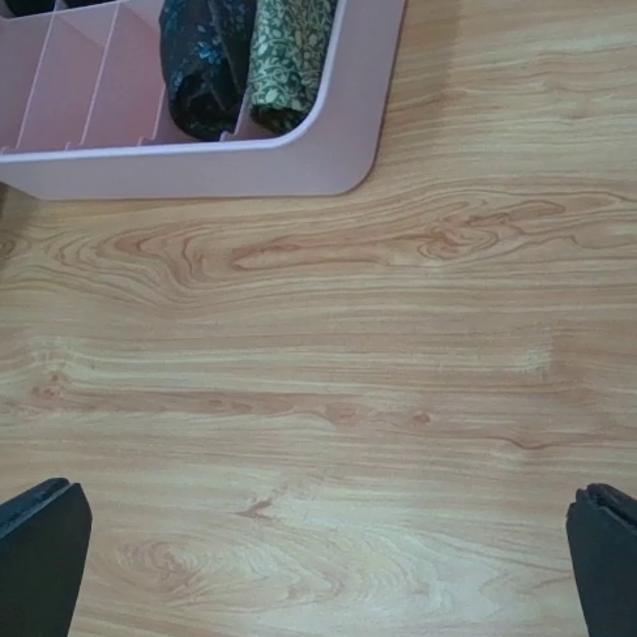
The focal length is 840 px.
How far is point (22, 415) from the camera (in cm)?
59.7
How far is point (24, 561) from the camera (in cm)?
12.2
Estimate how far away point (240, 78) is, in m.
0.472
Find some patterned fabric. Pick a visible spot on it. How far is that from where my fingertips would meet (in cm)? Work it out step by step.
Where the fingertips would meet: at (322, 498), depth ~ 14.9 cm
Patterned fabric: at (276, 75), depth ~ 43.8 cm
Forward = object depth - fingertip depth = 43.8 - 14.9 = 28.9 cm
Right of the fingertips ~ -2.5 cm
Down from the fingertips ~ -18.7 cm
Distance = sqrt(forward**2 + right**2 + down**2) = sqrt(28.9**2 + (-2.5)**2 + (-18.7)**2) = 34.5 cm
